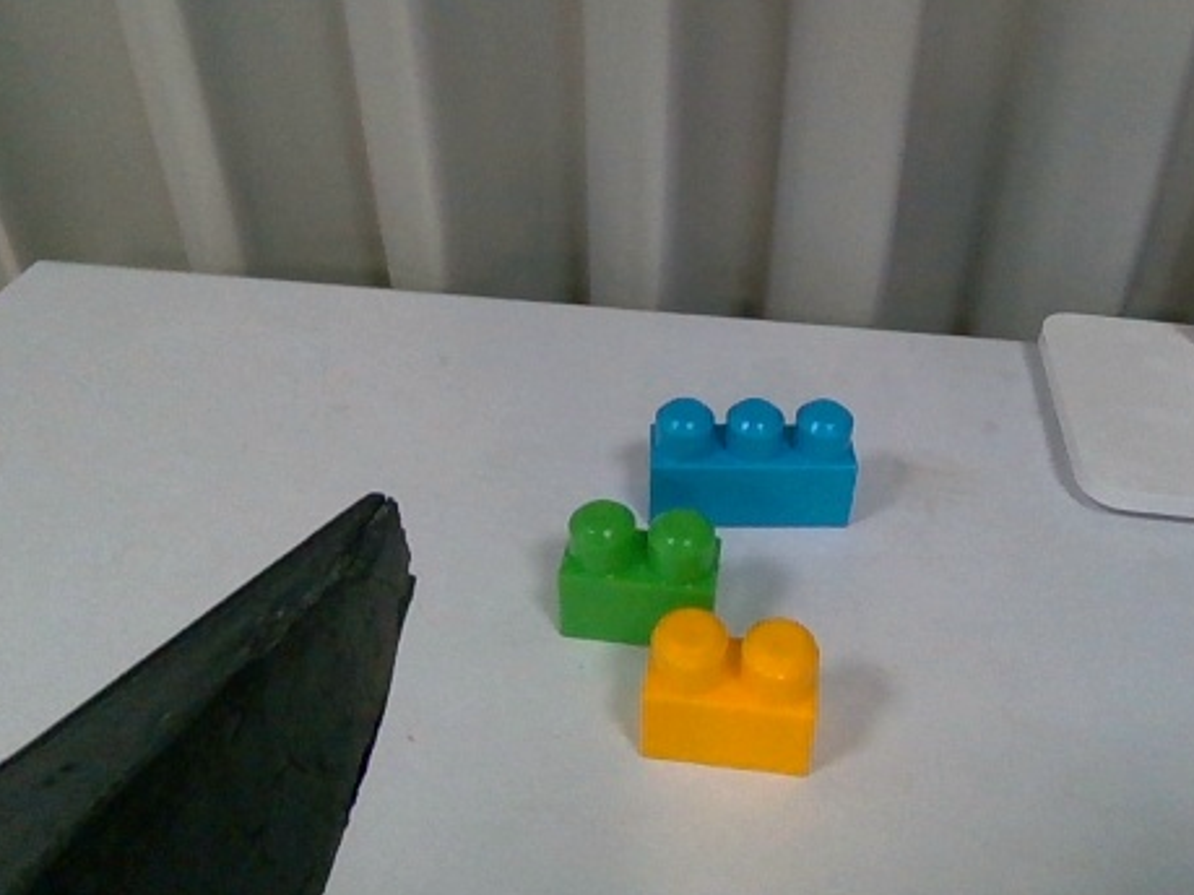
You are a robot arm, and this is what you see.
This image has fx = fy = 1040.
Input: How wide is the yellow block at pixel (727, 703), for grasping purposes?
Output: 6.1 cm
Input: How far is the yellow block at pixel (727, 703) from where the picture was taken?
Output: Somewhere near 36.8 cm.
